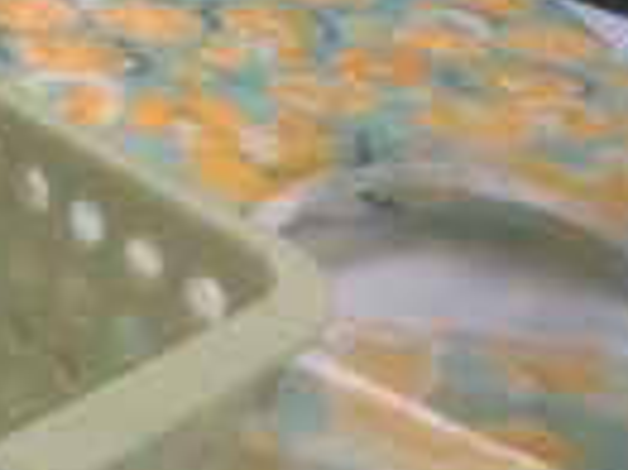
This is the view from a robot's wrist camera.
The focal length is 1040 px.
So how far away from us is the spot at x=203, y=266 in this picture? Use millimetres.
167
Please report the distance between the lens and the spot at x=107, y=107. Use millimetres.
381
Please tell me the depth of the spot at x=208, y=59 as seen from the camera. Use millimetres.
439
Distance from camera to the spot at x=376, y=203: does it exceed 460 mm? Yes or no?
No.
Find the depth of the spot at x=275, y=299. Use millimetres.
149
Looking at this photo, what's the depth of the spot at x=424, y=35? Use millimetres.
515
